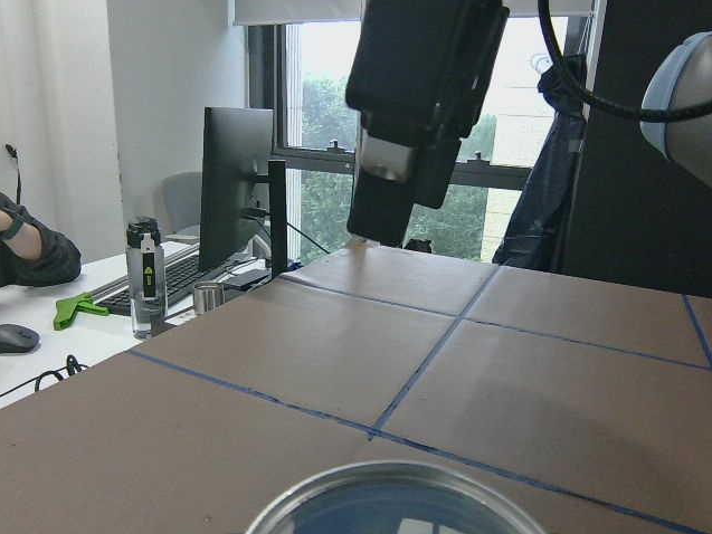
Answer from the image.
How far from the spot at 79,84 is the spot at 46,489 in feet?
I'd say 7.0 feet.
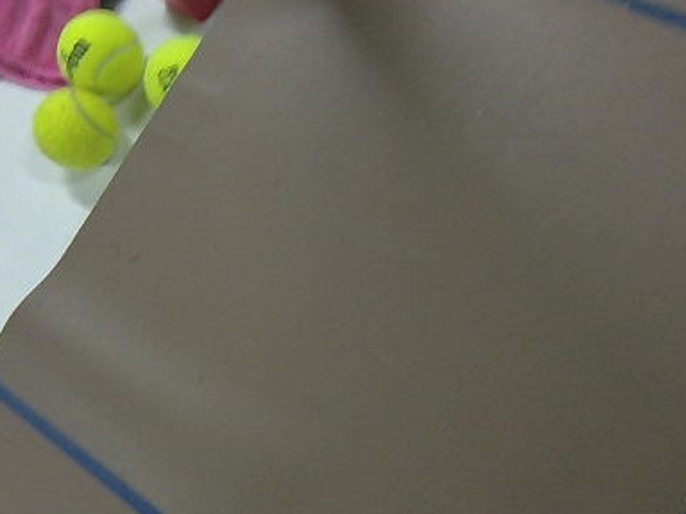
How far from the spot at 382,104 is the spot at 110,124 in feet?
I'd say 0.9 feet.
